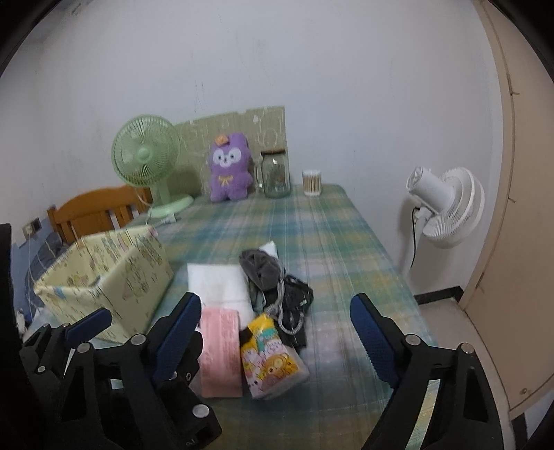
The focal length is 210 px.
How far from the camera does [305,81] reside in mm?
549

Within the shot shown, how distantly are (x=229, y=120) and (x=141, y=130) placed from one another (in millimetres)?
293

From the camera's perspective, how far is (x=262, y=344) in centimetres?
17.3

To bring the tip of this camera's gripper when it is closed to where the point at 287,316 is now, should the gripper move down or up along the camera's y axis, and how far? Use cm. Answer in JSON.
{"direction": "down", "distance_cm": 4.0}

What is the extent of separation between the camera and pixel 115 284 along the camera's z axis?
0.616 feet

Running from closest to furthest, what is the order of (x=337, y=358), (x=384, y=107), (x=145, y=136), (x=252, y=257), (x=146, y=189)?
(x=337, y=358) < (x=252, y=257) < (x=145, y=136) < (x=384, y=107) < (x=146, y=189)

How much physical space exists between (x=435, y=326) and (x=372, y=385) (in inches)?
44.28

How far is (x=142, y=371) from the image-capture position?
1.97 inches

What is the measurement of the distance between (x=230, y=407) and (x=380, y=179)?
0.78 meters

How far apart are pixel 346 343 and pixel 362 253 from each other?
181mm

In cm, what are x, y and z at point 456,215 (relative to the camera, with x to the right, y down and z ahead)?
(53.4, -6.7, 45.5)

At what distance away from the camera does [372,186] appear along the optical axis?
708 mm

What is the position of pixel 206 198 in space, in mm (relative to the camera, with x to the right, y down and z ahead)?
(-241, -137, 708)

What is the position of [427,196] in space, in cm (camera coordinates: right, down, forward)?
(46.4, -12.8, 52.3)

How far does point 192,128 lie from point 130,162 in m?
0.27

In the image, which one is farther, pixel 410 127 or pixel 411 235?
pixel 411 235

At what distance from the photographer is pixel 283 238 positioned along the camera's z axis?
41.2 centimetres

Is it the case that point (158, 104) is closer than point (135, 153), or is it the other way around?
point (135, 153)

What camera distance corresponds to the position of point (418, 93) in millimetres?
512

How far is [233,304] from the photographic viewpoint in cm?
22.3

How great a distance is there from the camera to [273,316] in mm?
196

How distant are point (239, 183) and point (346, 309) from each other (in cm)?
50.3

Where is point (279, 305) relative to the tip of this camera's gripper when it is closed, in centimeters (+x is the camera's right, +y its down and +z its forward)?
(0.3, 3.1, 7.8)

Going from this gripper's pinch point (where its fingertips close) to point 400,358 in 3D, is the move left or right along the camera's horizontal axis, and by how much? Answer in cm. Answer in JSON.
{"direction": "right", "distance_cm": 4.5}

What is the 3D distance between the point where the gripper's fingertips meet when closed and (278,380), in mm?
78

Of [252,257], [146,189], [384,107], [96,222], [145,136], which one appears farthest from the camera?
[96,222]

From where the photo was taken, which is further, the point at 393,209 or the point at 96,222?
the point at 96,222
